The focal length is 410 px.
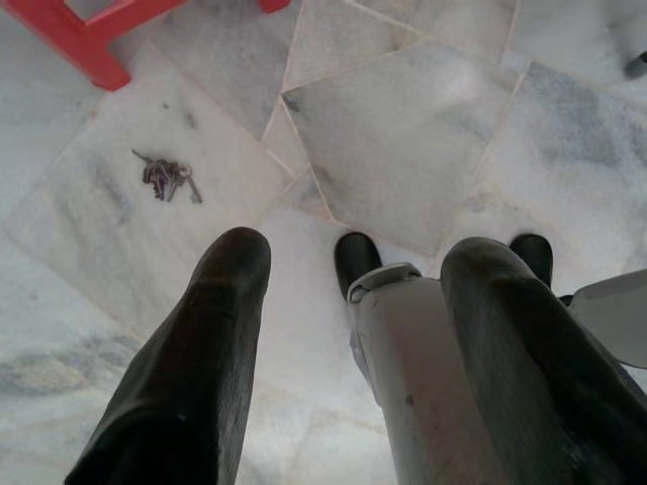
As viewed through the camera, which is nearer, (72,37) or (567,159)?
(72,37)

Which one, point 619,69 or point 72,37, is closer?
point 72,37

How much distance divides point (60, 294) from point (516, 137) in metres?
0.77

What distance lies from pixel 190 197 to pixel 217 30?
0.859 ft

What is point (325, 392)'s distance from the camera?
656 mm

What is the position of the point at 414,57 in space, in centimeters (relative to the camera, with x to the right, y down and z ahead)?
(13.9, -28.3, 62.7)

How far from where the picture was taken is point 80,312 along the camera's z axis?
0.66 metres

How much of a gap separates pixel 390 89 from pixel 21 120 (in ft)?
1.92

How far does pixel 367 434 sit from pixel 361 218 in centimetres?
34.9

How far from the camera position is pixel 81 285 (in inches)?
26.03

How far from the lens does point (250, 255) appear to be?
93mm

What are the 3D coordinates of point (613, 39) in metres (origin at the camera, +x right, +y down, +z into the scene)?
(0.439, -0.306, 0.618)

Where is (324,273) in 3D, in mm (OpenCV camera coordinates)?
(-1, 50, 647)

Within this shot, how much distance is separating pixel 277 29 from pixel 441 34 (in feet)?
0.83

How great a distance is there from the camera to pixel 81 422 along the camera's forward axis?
675 millimetres

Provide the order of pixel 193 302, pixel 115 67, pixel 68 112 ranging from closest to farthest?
pixel 193 302 → pixel 115 67 → pixel 68 112

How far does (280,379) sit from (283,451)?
0.12 metres

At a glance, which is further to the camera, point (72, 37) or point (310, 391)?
point (310, 391)

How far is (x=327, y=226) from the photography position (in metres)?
0.64

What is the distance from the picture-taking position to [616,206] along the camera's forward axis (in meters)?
0.63

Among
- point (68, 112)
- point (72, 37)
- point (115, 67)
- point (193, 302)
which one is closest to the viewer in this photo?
point (193, 302)

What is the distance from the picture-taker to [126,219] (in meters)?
0.65

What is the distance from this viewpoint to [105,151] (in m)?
0.65
